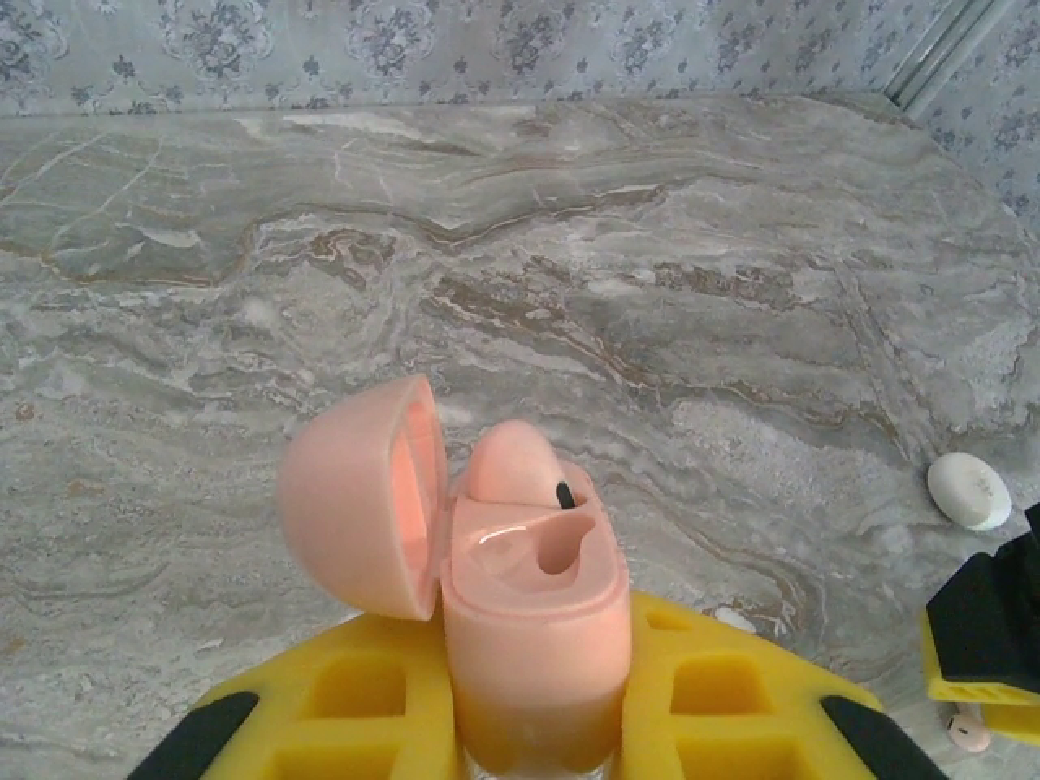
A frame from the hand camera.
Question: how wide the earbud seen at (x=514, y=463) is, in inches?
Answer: Best guess: 0.5 in.

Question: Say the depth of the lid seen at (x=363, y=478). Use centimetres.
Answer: About 6.5 cm from the camera.

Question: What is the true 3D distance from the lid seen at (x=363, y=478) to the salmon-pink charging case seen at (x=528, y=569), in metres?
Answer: It's about 0.021 m.

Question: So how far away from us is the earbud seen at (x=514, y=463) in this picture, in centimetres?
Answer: Roughly 8.3 cm.

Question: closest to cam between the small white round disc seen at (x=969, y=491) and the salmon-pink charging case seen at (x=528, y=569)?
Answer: The salmon-pink charging case is closest.

